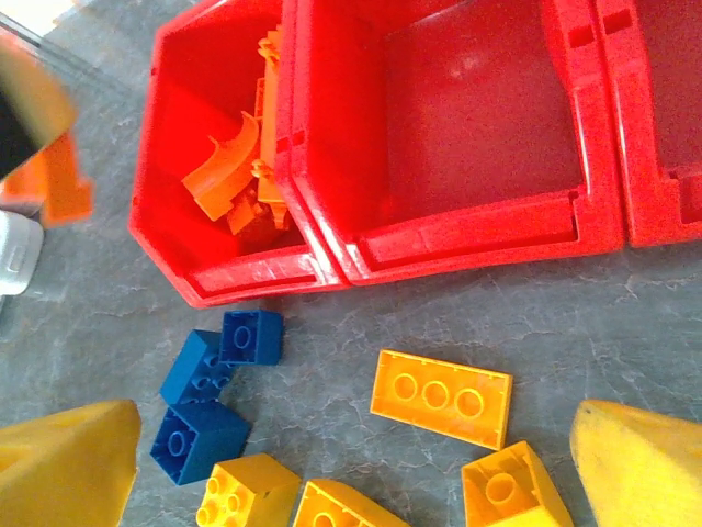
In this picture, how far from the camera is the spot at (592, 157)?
14.1cm

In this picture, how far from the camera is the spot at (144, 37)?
46.6cm

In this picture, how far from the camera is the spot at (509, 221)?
17.1cm

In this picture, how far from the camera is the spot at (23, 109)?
13.4cm

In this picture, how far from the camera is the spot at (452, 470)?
20.0cm

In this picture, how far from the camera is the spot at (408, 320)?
22.9cm

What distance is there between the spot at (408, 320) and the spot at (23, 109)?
18.2cm

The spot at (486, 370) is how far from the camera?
19.0cm

